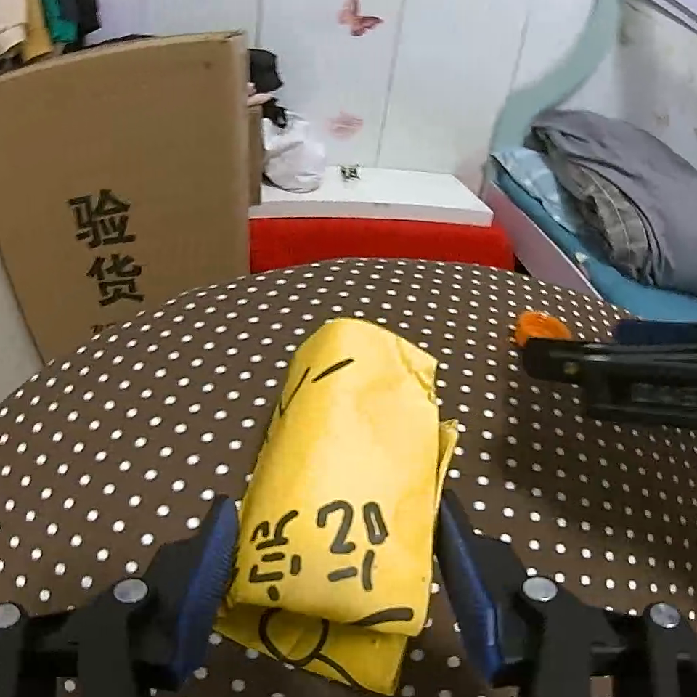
Question: To grasp the yellow wrapper at 334,563, what opening width is needed in cm? Leave out the unit.
Answer: 4.8

Question: I need the actual distance from the brown dotted cloth at 104,461 to the yellow wrapper at 334,563, not the on-screen one. I need it in cm. Leave out the unit.
Answer: 10.6

Question: Could you estimate how far the yellow wrapper at 334,563 is from the camera in cm? Leave out the unit.
Answer: 9.4

